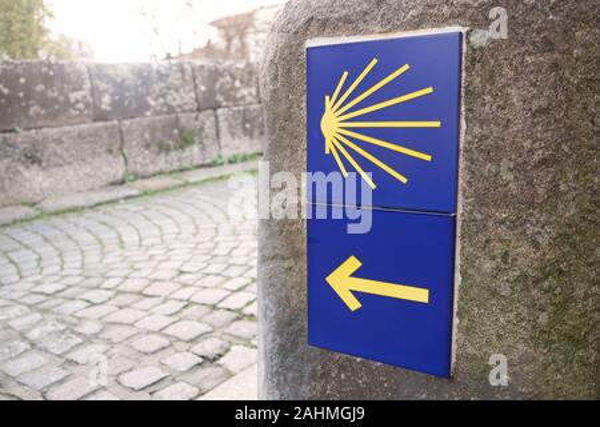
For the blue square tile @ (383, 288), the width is 16.6 cm.
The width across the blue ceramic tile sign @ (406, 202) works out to 13.0 cm.
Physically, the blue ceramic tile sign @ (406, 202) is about 29.4 cm in length.
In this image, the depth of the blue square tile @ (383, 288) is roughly 79.0 cm.
